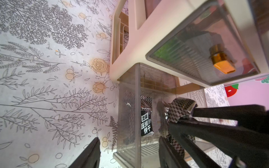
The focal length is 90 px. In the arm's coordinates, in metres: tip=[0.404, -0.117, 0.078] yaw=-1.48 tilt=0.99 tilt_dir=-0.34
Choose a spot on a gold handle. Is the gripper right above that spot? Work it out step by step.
Gold handle: pixel (221, 62)
Spot straight below the gripper: (109, 136)
Offset right in the picture ~ 0.075 m
Offset up in the picture ~ 0.074 m
Picture right, in the arm's axes = (cos(yaw), sin(yaw)) = (cos(-1.48), sin(-1.48)) = (0.091, -0.996)
Picture up, in the arm's axes = (-sin(yaw), cos(yaw)) = (0.996, 0.091)
Move = offset right * picture right + offset up * picture up = 0.075 * (0.091, -0.996) + 0.074 * (0.996, 0.091) = (0.081, -0.068) m
Target = tip + move = (0.404, -0.117) + (0.081, -0.068) = (0.485, -0.185) m
Length of the move = sqrt(0.081**2 + (-0.068)**2) = 0.106 m
Lined up (within 0.02 m)? 0.106 >= 0.02, so no
